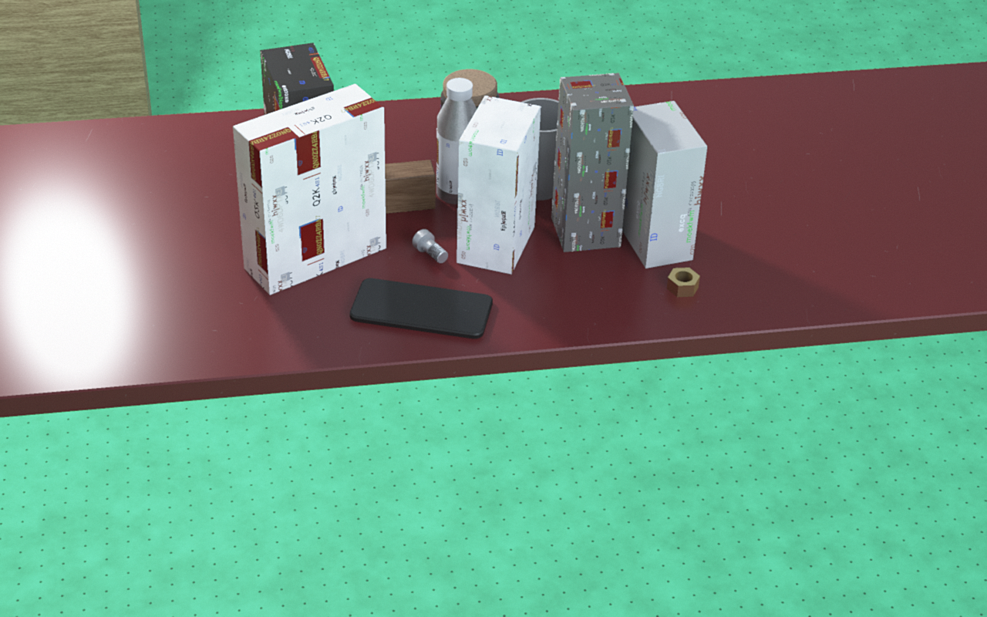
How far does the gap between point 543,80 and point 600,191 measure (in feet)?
6.41

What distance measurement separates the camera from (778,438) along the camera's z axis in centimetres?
303.1

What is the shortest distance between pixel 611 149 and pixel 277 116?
1.225ft

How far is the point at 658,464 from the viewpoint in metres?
2.97

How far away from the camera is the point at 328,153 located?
1.90m

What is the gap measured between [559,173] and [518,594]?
37.00 inches

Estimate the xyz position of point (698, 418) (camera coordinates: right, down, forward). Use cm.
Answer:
(36.0, 19.3, 306.4)

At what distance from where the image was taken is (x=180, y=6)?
162.21 inches

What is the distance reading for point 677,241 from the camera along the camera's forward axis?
6.593ft

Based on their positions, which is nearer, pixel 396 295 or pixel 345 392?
pixel 396 295

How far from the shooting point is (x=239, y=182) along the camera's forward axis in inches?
75.52

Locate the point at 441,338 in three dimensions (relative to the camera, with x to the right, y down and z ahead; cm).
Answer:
(-5.7, 3.3, 191.5)

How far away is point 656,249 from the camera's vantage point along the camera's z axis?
2.01 meters

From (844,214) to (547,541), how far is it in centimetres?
93.0

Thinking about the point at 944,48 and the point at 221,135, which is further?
the point at 944,48

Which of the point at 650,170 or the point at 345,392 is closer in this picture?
the point at 650,170

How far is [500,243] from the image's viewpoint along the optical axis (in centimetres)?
198.2
